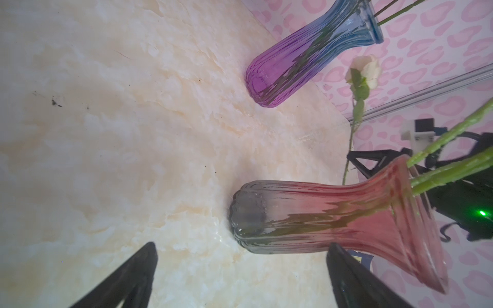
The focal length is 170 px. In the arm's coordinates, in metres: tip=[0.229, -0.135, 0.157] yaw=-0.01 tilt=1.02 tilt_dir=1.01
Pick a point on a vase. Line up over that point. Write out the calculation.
Vase: pixel (346, 28)
Spot straight below the gripper: (153, 237)
Error right in the image ≈ 0.160 m
Error up in the image ≈ 0.256 m
Image right, in the arm's axes = (cos(yaw), sin(yaw)) = (cos(-0.01), sin(-0.01)) = (1.000, -0.010)
Image up, in the arm's axes = (-sin(yaw), cos(yaw)) = (0.010, 1.000)
Move = error right × image right + error up × image up = 0.160 × (1.000, -0.010) + 0.256 × (0.010, 1.000) = (0.163, 0.254) m
Target = tip + move = (0.229, -0.135) + (0.163, 0.254) = (0.392, 0.119) m
Distance to move = √(0.163² + 0.254²) = 0.302 m
Lined up before the move (within 0.02 m)? 0.302 ≥ 0.02, so no
